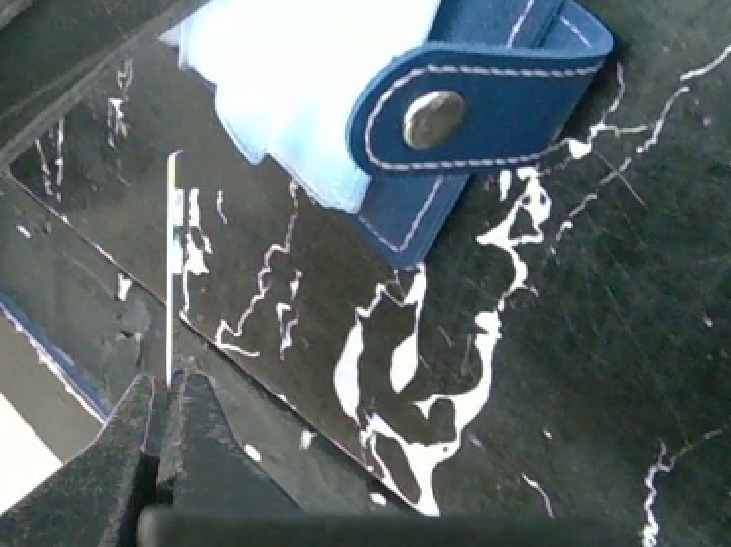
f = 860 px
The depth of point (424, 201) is 18cm.
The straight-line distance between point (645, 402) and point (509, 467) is 4cm.
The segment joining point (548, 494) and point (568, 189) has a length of 6cm.
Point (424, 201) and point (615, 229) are 4cm apart.
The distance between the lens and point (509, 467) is 18cm.
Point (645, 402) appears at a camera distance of 16cm.
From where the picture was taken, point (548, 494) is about 18cm away.
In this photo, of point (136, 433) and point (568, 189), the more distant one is point (568, 189).
